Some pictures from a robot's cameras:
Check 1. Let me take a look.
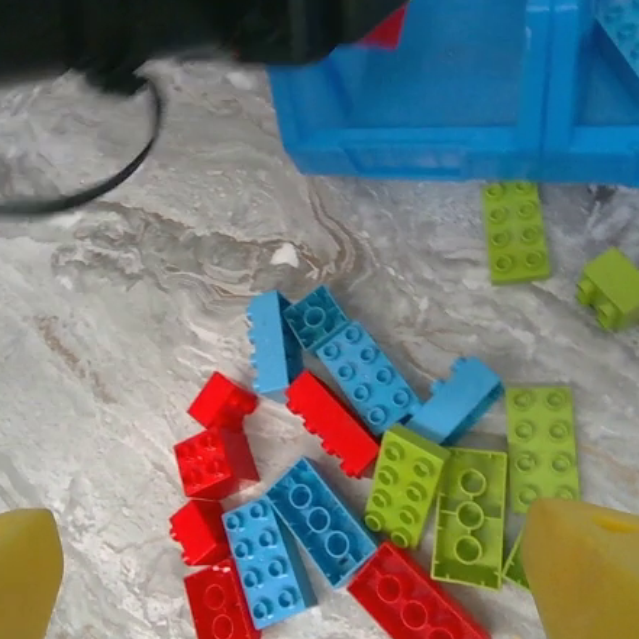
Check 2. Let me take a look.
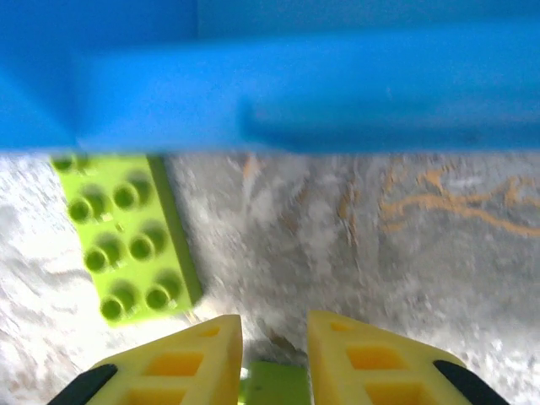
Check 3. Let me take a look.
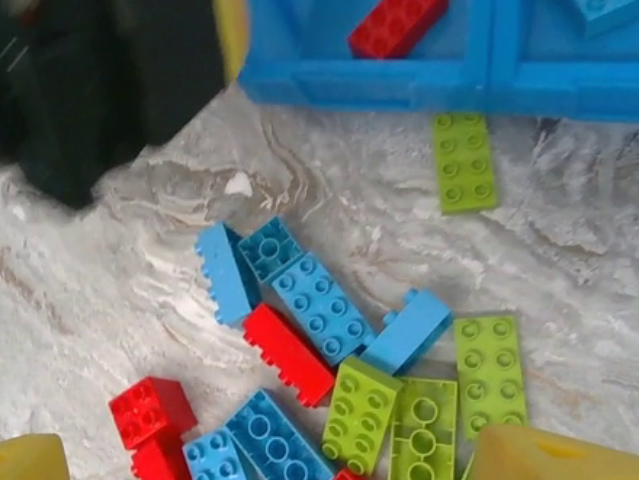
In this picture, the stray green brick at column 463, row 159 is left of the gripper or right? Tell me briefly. Right, I think.
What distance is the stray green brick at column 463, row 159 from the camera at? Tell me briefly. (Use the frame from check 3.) Depth: 33.6 centimetres.
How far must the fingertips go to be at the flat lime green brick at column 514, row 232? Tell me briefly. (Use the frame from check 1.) approx 28.2 centimetres
